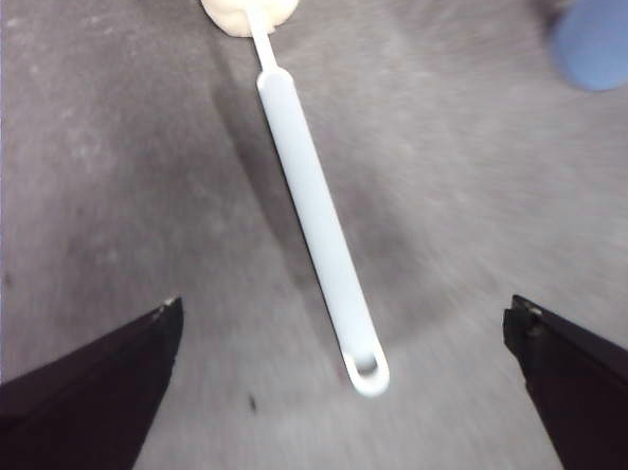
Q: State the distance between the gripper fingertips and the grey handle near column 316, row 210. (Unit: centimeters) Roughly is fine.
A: 11 cm
